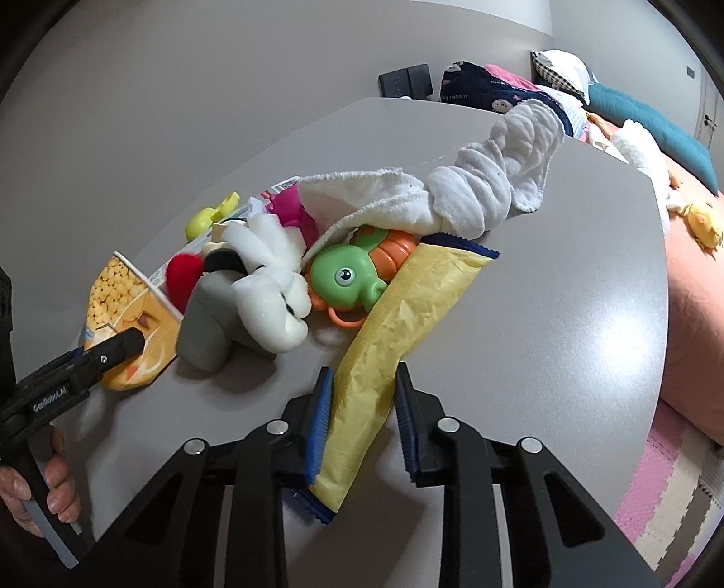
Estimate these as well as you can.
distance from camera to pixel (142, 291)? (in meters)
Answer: About 0.154 m
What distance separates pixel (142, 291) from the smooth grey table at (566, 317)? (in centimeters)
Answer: About 27.7 cm
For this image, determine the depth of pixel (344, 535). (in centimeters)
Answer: About 9.3 cm
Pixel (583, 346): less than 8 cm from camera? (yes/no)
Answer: No
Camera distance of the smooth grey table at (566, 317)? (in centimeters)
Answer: About 12.8 cm
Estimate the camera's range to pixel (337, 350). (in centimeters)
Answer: About 14.8 cm
